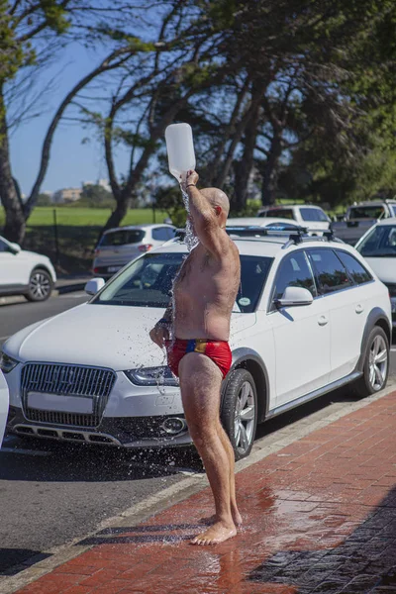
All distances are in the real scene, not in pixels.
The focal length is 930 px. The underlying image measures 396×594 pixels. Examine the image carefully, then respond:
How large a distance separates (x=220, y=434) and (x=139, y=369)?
1.61 metres

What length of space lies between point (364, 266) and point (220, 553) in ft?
17.4

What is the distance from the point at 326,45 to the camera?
107 ft

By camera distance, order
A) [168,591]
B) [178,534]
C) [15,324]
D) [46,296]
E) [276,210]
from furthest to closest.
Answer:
1. [276,210]
2. [46,296]
3. [15,324]
4. [178,534]
5. [168,591]

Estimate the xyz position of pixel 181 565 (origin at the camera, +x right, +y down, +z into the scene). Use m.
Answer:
(-0.08, 1.28, 4.44)

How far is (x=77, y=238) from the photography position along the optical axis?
3931cm

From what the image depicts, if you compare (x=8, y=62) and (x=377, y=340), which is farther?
(x=8, y=62)

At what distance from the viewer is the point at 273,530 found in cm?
495

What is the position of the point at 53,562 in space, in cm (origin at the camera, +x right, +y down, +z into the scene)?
(-71, 132, 461)

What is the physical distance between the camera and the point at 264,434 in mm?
7672

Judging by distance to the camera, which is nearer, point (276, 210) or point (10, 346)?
point (10, 346)

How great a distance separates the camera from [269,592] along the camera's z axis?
403cm

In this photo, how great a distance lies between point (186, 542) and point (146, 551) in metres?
0.24

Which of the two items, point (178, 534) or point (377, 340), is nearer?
point (178, 534)

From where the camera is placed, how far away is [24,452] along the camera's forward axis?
23.6 feet

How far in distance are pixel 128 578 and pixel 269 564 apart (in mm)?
670

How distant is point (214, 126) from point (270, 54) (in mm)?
13463

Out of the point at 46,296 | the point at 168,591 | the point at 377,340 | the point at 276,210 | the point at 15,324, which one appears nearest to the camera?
the point at 168,591

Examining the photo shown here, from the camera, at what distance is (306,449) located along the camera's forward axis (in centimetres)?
672

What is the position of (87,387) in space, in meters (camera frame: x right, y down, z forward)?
(-0.76, 0.62, 6.40)

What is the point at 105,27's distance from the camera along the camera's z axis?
28.0 meters

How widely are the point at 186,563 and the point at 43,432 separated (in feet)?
7.68

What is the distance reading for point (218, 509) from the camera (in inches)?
191
